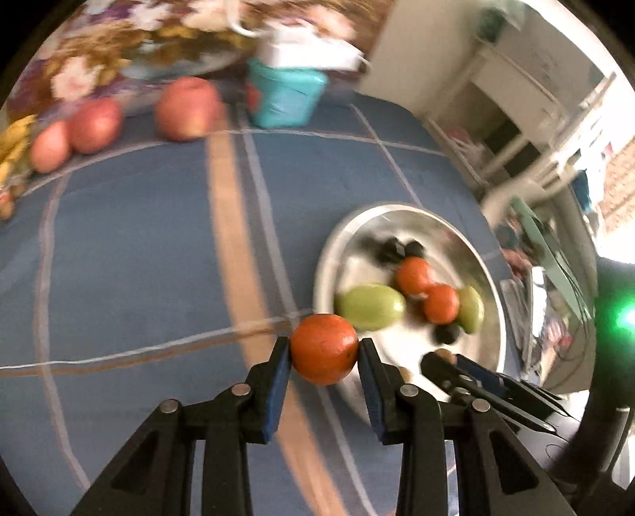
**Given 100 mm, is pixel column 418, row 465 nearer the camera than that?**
Yes

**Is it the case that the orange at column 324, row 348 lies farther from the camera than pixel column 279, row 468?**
No

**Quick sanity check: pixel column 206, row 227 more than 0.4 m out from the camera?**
No

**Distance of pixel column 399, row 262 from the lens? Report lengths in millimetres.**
234

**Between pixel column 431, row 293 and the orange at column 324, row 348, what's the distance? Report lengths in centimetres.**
15.5

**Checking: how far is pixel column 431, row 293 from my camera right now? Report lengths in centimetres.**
21.7

